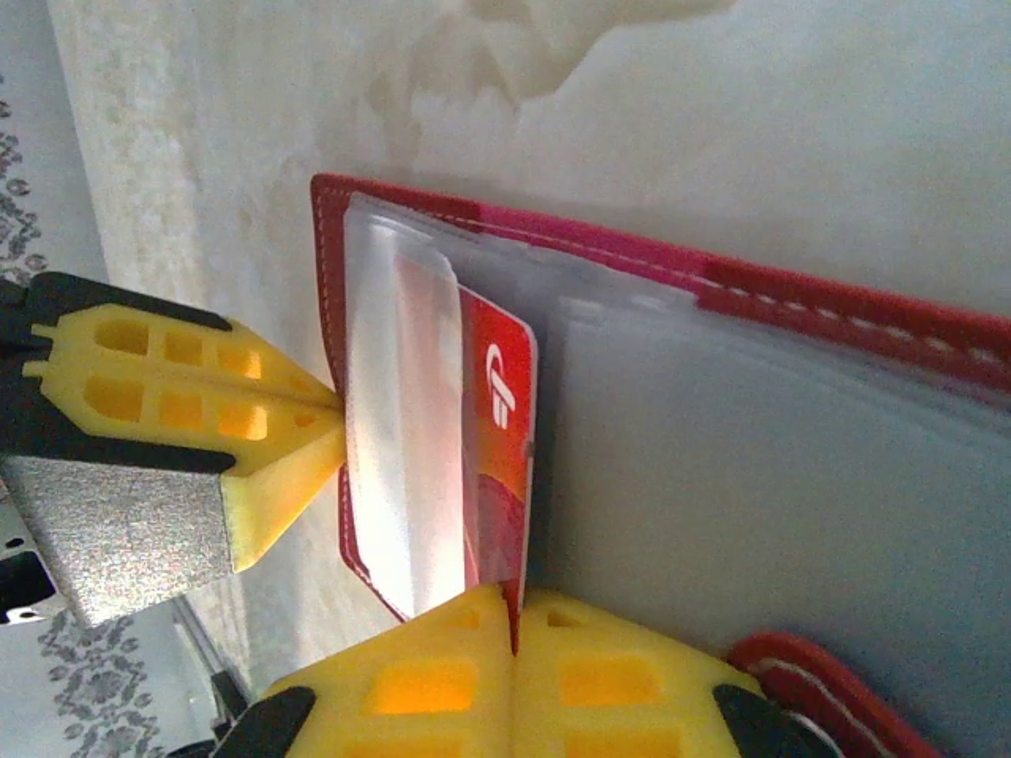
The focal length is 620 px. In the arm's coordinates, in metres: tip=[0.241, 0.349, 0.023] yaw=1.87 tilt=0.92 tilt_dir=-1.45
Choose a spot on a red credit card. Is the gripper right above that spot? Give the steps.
Red credit card: at (503, 395)
Where the gripper would land: (572, 588)
Error right in the picture ≈ -0.007 m
Error up in the picture ≈ 0.032 m
Picture right, in the arm's axes = (cos(yaw), sin(yaw)) = (cos(1.87), sin(1.87)) = (-0.295, 0.956)
Picture up, in the arm's axes = (-sin(yaw), cos(yaw)) = (-0.956, -0.295)
Move = error right × picture right + error up × picture up = -0.007 × (-0.295, 0.956) + 0.032 × (-0.956, -0.295) = (-0.029, -0.016) m
New position = tip + move = (0.241, 0.349) + (-0.029, -0.016) = (0.212, 0.333) m
Distance to move = √((-0.029)² + (-0.016)²) = 0.033 m
Lined up (within 0.02 m)? 0.033 ≥ 0.02, so no
